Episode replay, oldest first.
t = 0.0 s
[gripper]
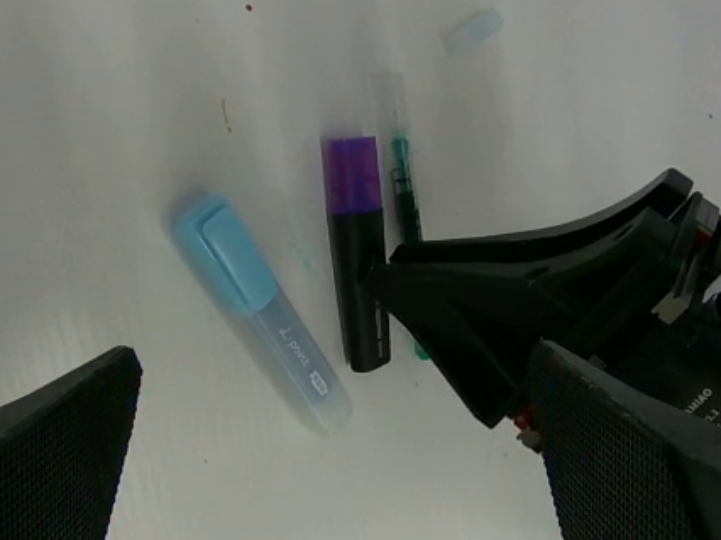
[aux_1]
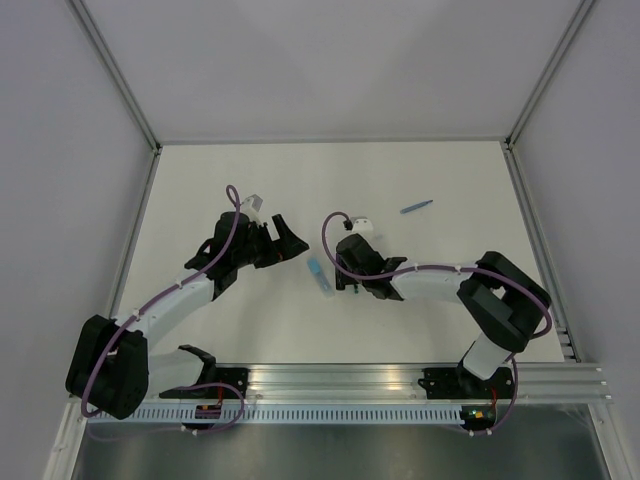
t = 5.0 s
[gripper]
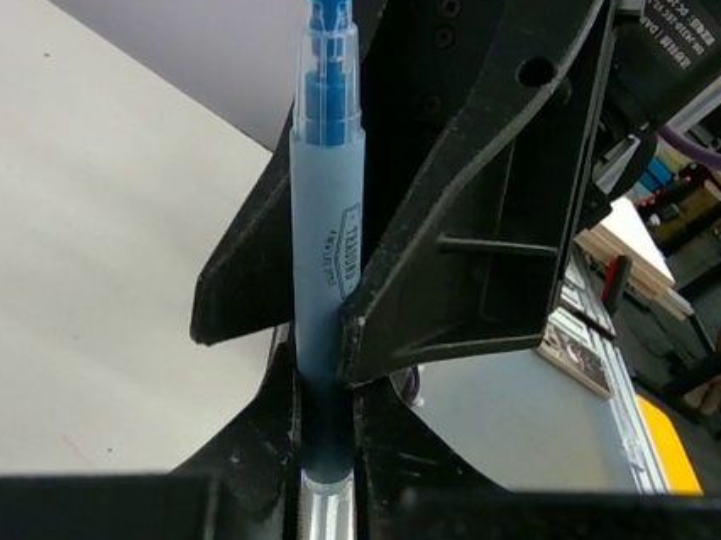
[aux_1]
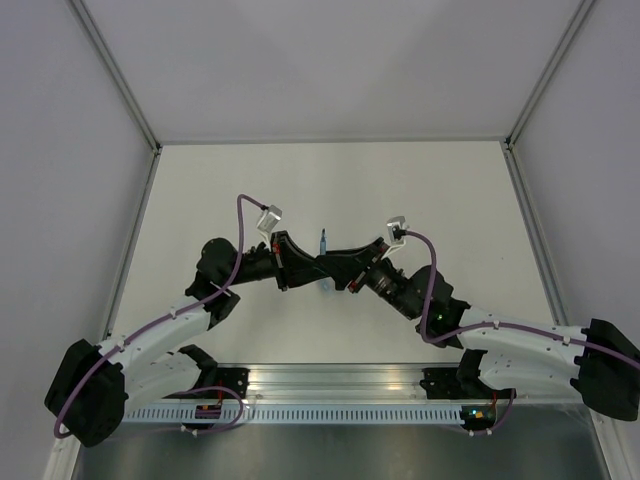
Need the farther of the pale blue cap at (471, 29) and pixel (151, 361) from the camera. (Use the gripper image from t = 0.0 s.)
That would be the pale blue cap at (471, 29).

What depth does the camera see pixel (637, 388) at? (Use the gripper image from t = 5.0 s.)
325.8 cm, roughly.

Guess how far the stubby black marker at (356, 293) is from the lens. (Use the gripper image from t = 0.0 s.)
29.5 cm, roughly.

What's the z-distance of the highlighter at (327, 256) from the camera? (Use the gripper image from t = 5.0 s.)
Roughly 10.7 cm from the viewpoint.

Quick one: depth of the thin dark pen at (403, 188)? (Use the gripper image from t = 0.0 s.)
It's 32.2 cm away.

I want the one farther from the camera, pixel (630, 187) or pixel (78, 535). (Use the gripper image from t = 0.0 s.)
Pixel (630, 187) is deeper.

